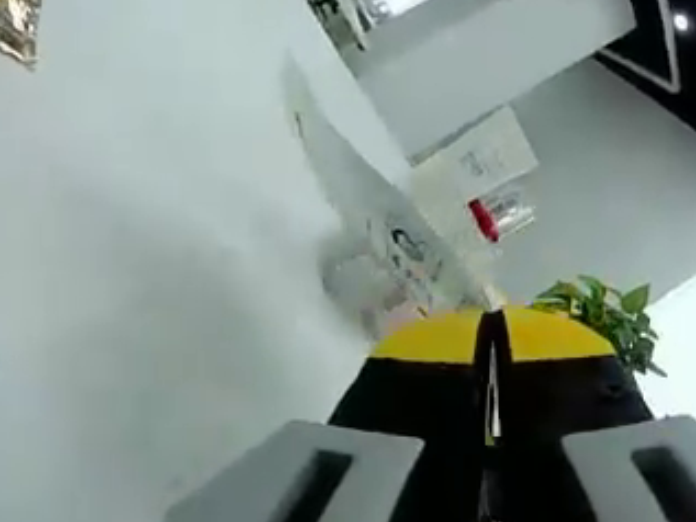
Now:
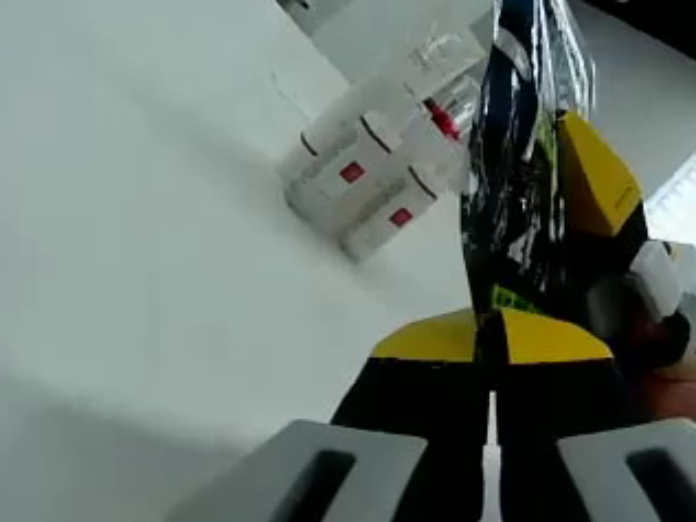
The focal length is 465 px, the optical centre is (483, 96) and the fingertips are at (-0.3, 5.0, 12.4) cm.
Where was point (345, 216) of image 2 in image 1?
[376, 298]
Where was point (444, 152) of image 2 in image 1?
[481, 254]
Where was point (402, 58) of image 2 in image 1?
[457, 158]
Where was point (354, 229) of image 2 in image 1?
[382, 311]
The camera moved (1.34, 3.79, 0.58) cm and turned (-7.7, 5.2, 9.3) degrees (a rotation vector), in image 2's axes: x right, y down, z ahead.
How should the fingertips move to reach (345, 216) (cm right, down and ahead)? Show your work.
Match in image 1: (376, 298)
Lens distortion: too large to triangulate
Estimated depth ≈ 32.3 cm
Right of the camera ≈ -10.1 cm
Down from the camera ≈ 8.8 cm
Offset = (right, down, depth) - fingertips = (-10.1, 8.8, 32.3) - (-0.3, 5.0, 12.4) = (-9.8, 3.8, 19.9) cm
Would closing now pinch that exact spot? no
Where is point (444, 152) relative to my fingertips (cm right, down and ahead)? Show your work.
Match in image 1: (481, 254)
Lens distortion: too large to triangulate
Estimated depth ≈ 35.6 cm
Right of the camera = (x - centre x) * depth / focal length = (444 - 483) * 35.6 / 465 = -3.0 cm
Down from the camera = (y - centre y) * depth / focal length = (152 - 96) * 35.6 / 465 = 4.3 cm
Offset = (right, down, depth) - fingertips = (-3.0, 4.3, 35.6) - (-0.3, 5.0, 12.4) = (-2.7, -0.7, 23.2) cm
Would closing now pinch that exact spot? no
